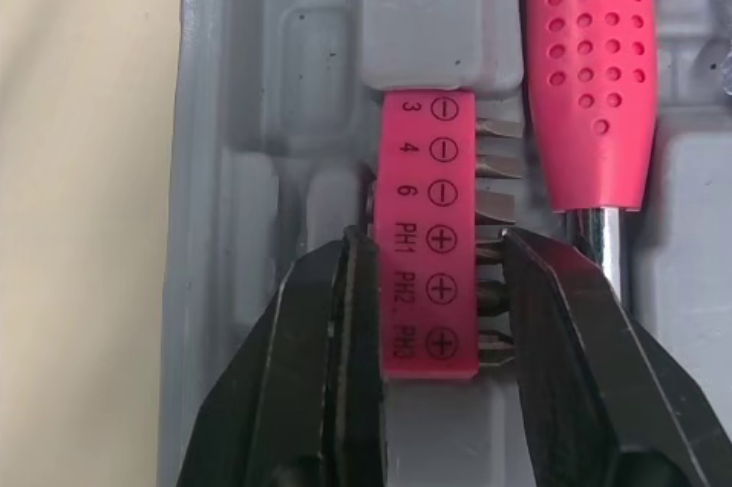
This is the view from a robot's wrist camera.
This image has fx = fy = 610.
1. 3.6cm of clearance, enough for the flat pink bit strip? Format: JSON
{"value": true}
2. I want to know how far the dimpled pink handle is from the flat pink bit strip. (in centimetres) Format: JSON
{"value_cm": 3.8}
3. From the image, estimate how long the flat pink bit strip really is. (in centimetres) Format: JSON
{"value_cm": 4.6}
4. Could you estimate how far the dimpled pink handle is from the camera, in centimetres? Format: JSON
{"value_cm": 9.6}
